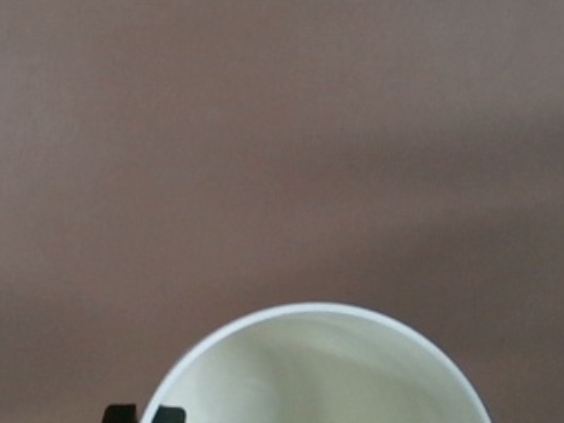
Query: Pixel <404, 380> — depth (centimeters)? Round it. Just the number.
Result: 16
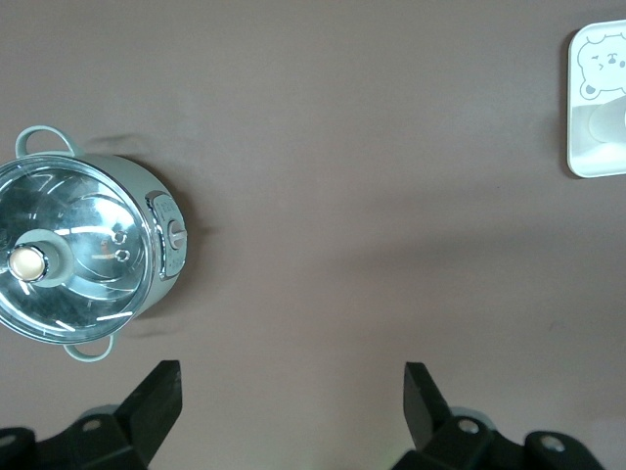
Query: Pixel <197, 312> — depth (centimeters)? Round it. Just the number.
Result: 63
